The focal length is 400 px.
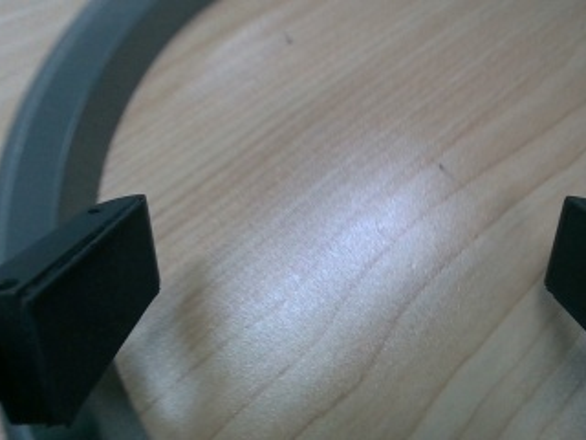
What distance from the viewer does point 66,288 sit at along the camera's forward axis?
64 mm

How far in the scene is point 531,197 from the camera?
0.354 feet

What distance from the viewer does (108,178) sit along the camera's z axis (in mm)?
127

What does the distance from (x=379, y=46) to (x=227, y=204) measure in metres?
0.077

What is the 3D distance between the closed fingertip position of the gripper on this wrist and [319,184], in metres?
0.019

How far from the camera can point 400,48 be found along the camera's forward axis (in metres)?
0.136

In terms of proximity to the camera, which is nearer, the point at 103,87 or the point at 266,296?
the point at 266,296

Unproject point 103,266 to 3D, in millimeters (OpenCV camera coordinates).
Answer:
(-33, 8, 73)

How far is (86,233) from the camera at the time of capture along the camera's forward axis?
72 mm

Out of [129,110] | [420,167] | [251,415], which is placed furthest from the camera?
[129,110]

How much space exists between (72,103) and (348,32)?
3.63 inches

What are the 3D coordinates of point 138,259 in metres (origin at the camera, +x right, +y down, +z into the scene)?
(-0.031, 0.008, 0.083)

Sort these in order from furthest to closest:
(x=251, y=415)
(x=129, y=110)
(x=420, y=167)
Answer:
(x=129, y=110) → (x=420, y=167) → (x=251, y=415)

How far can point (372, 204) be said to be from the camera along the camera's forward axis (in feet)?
0.371

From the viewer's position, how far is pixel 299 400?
95 millimetres

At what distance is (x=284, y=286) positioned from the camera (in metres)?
0.107

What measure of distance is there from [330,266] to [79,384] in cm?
6.1

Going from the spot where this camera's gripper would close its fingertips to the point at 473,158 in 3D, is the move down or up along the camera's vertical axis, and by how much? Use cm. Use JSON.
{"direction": "up", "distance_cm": 2.0}

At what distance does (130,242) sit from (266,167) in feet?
0.170

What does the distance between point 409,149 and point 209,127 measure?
0.208ft

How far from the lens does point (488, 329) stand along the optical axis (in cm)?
9.6

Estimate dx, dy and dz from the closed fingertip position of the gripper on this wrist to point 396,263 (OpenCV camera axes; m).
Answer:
(0.008, 0.010, -0.005)

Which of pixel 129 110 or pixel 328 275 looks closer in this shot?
pixel 328 275

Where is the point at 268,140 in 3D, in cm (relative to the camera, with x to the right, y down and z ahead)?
(-0.7, -2.5, 12.6)

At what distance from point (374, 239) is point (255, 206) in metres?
0.036

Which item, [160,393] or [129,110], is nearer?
[160,393]

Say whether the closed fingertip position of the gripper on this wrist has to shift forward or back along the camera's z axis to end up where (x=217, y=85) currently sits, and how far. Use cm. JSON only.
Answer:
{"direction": "forward", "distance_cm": 2.7}
